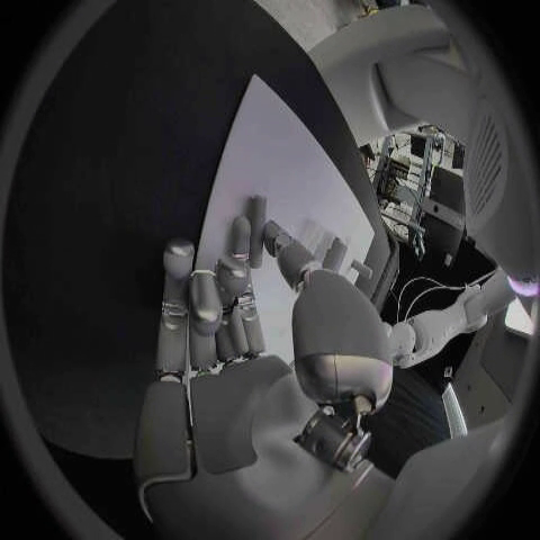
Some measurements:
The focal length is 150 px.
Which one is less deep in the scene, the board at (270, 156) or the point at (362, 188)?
Pretty sure it's the board at (270, 156).

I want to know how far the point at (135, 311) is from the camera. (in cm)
Approximately 10.4 cm.

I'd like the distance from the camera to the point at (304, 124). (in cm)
I'd estimate 12.1 cm.

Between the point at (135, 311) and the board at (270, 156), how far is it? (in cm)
About 16.2 cm, straight-line.

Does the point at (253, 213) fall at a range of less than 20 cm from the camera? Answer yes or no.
yes

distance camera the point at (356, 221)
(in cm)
I'd say 23.5 cm.

